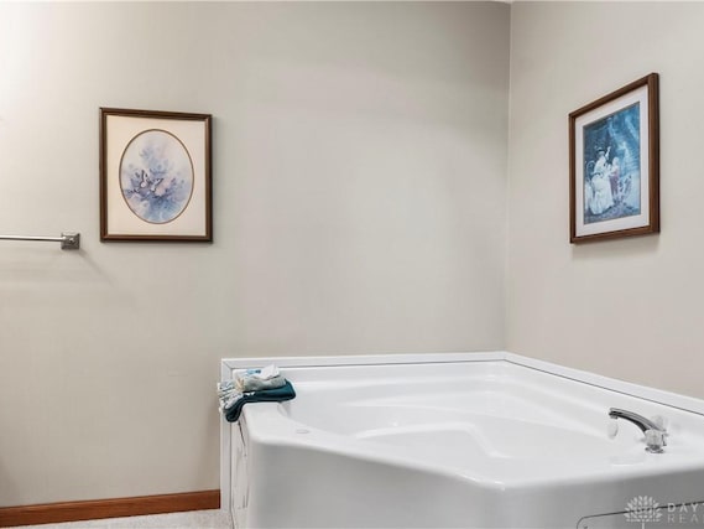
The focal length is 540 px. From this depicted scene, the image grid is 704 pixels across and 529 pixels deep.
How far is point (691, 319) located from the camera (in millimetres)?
1621

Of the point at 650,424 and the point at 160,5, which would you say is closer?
the point at 650,424

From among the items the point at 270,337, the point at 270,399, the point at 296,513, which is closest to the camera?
the point at 296,513

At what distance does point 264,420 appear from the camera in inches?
70.5

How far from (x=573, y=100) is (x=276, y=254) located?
4.66ft

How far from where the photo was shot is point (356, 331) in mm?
2535

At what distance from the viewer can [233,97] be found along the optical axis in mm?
2433

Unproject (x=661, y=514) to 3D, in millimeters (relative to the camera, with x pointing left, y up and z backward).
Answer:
(-799, -646, -1379)

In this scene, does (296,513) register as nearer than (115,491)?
Yes

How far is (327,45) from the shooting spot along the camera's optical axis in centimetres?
252

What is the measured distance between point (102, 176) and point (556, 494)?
2.05m

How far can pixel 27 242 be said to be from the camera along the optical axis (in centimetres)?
225

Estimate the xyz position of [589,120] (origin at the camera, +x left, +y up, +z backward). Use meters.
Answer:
(-0.92, 0.55, -2.06)

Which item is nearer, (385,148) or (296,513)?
(296,513)

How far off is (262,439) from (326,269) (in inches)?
40.6

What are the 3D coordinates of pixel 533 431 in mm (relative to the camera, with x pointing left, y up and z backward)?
(-684, -628, -2018)

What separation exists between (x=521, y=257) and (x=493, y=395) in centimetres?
67

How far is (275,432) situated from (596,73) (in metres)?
1.76

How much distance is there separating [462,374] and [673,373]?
1043 millimetres

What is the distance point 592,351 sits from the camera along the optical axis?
205 cm

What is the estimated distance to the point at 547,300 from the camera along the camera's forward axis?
7.73 ft

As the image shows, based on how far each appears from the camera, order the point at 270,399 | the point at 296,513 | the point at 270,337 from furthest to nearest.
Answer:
1. the point at 270,337
2. the point at 270,399
3. the point at 296,513

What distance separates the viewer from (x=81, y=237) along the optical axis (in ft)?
7.51
